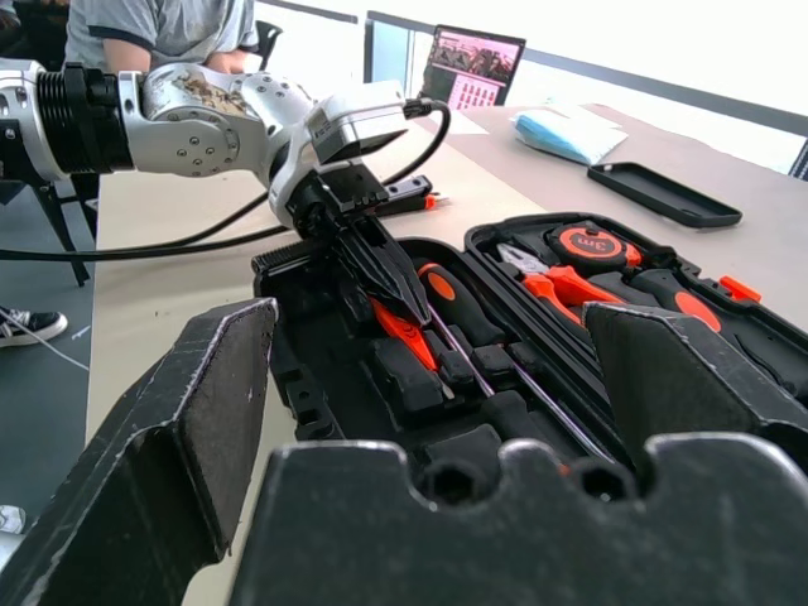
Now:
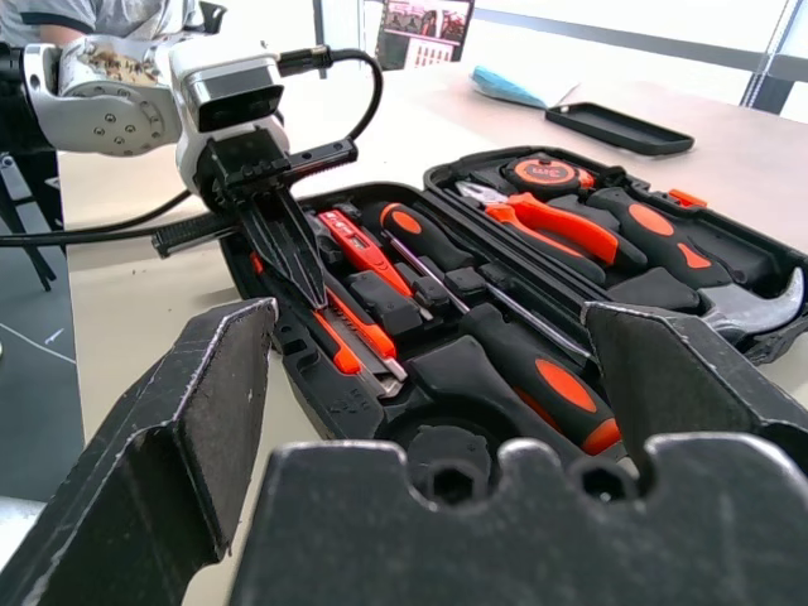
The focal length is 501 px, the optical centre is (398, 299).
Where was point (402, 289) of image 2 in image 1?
[426, 361]
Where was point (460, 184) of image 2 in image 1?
[501, 247]
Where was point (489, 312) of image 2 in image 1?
[512, 401]
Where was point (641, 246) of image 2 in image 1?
hidden
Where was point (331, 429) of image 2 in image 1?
hidden
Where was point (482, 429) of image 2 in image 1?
hidden
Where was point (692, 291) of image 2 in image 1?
hidden
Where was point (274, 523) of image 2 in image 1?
on the gripper
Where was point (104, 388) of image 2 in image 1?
hidden
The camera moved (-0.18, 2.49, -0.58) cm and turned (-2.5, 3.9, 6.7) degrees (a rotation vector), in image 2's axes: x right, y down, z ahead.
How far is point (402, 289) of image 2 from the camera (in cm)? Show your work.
Match in image 1: (426, 361)
Lens distortion: small
With the camera's turn undone = (426, 361) rotated by (2.5, -3.9, -6.7) degrees = (398, 337)
Parallax in y = 337 − 289 = 48 px
Pixels from centre = 337 − 299 = 38 px
Depth = (focal length × move down − pixels from centre × move ahead) ÷ parallax = (501 × 2.49 − 38 × (-0.58)) ÷ 48 = (1247.49 − (-22.04)) ÷ 48 = 1269.53 ÷ 48 = 26.4 cm
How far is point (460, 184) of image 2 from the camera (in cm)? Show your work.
Match in image 1: (501, 247)
Lens distortion: small
With the camera's turn undone = (501, 247) rotated by (2.5, -3.9, -6.7) degrees = (458, 216)
Parallax in y = 216 − 184 = 32 px
Pixels from centre = 216 − 299 = -83 px
Depth = (focal length × move down − pixels from centre × move ahead) ÷ parallax = (501 × 2.49 − (-83) × (-0.58)) ÷ 32 = (1247.49 − 48.14) ÷ 32 = 1199.35 ÷ 32 = 37.5 cm
